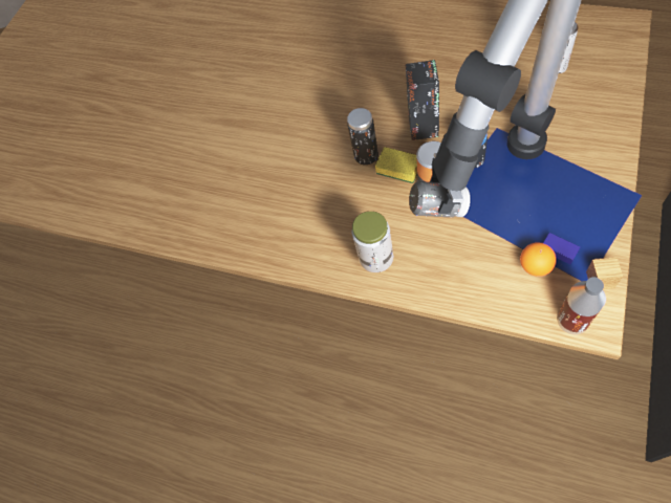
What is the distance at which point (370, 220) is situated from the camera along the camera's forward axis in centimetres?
114.6

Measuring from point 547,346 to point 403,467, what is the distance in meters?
0.67

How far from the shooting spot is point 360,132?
127.7cm

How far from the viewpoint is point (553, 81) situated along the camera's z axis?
113.6 centimetres

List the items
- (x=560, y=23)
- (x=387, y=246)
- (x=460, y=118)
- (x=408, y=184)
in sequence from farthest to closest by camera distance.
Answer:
(x=408, y=184)
(x=387, y=246)
(x=560, y=23)
(x=460, y=118)

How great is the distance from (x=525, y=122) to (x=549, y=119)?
58 mm

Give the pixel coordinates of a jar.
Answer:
(432, 199)

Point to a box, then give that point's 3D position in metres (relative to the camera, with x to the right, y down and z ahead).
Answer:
(423,99), at (0.198, -0.345, 1.272)

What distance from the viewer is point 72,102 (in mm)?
1648

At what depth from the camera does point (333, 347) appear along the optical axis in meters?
2.13

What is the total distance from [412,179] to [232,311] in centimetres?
118.1

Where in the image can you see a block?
(562, 247)

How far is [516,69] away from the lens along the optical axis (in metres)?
0.82

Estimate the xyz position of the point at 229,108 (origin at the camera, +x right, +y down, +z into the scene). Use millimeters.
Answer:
(-286, -387, 1546)

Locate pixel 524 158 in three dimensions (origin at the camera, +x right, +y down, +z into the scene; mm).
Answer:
(447, -219, 1318)

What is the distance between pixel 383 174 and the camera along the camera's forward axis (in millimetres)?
1365

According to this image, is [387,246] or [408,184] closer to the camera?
[387,246]

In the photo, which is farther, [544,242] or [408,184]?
[408,184]

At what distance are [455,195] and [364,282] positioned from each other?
0.37m

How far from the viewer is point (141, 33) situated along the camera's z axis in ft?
5.71
